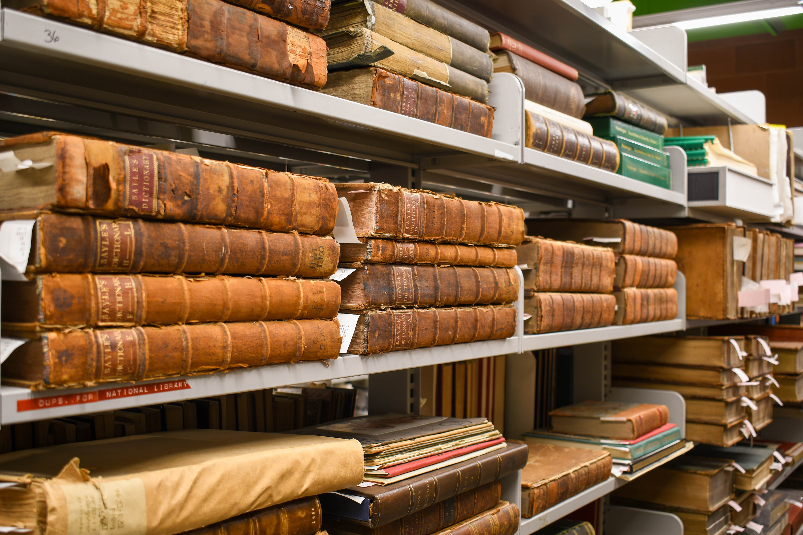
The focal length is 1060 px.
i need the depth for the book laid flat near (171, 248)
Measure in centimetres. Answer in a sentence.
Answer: In this image, the depth of the book laid flat near (171, 248) is roughly 119.7 cm.
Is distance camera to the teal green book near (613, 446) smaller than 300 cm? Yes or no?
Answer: yes
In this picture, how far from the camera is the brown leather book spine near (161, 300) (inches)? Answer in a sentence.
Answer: The distance from the camera to the brown leather book spine near (161, 300) is 46.6 in.
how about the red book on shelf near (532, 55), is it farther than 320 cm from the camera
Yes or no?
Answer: no
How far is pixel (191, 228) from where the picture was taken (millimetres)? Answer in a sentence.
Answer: The range from the camera to pixel (191, 228) is 1218 mm.
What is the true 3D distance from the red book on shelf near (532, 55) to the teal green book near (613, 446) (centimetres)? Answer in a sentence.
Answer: The Euclidean distance from the red book on shelf near (532, 55) to the teal green book near (613, 446) measures 76.7 cm.
